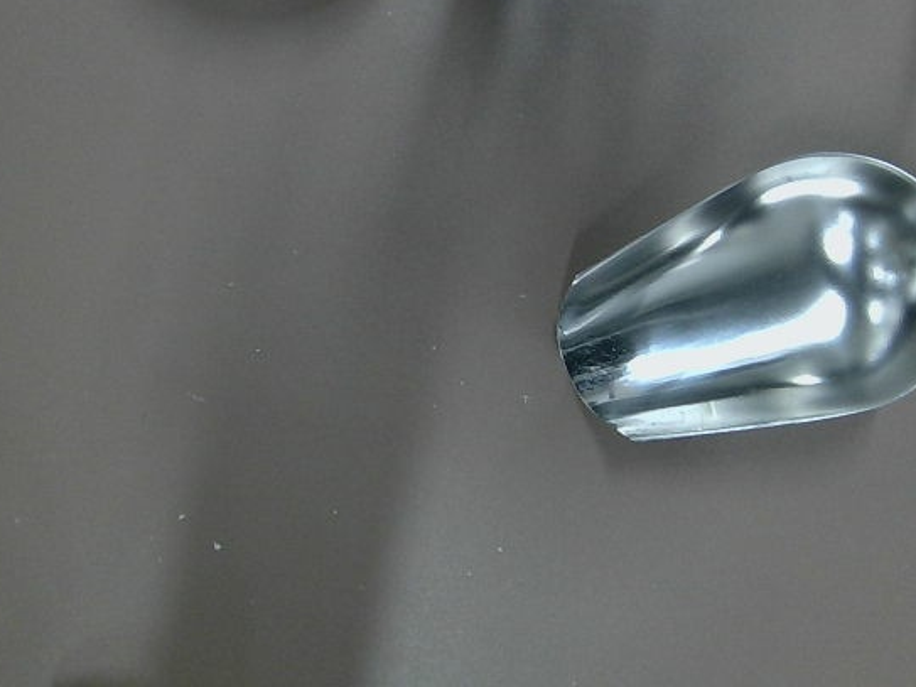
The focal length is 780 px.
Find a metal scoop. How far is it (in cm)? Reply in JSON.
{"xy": [802, 297], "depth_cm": 30.1}
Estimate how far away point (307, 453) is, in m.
0.326
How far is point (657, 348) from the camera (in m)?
0.311
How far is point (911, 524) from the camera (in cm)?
31.7
